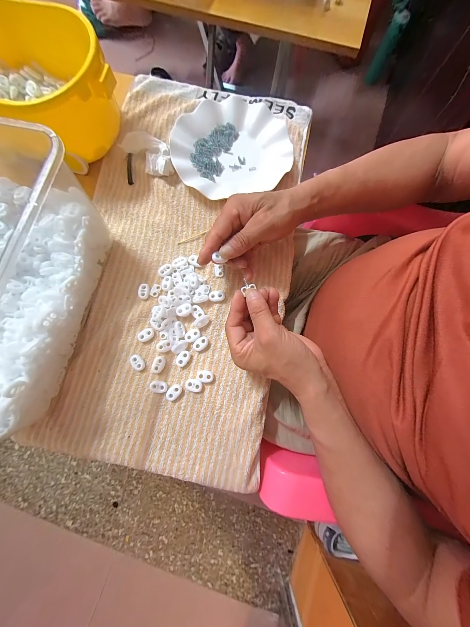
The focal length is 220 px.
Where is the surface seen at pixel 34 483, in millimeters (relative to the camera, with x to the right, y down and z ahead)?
(-660, 558, 722)

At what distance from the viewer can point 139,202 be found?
1.117 ft

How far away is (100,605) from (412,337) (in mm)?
1636

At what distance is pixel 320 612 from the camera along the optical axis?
518mm

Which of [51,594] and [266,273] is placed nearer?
[266,273]

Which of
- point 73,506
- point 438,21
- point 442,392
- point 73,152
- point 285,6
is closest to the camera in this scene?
point 442,392

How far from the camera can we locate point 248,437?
0.279 meters

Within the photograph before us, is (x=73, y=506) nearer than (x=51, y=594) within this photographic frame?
Yes

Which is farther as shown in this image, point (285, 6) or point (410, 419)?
point (285, 6)

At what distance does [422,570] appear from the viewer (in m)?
0.197

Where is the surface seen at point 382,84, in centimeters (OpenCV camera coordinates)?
(70.5, -109.0, 104.7)

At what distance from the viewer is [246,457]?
0.274 metres

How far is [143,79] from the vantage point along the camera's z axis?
381mm

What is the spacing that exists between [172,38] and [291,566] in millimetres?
2138

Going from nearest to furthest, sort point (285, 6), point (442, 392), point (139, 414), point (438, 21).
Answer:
point (442, 392) < point (139, 414) < point (285, 6) < point (438, 21)

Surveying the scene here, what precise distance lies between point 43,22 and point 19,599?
1.787 meters

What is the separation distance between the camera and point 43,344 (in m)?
0.233

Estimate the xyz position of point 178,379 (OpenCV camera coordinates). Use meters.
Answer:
(-0.076, 0.088, 0.293)

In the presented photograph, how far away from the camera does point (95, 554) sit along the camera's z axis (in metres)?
1.140

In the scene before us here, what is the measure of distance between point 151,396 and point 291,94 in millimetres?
1479

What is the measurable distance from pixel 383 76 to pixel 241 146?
1266mm

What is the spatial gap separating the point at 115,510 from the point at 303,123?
3.699ft

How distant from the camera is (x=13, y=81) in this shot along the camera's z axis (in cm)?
32.7
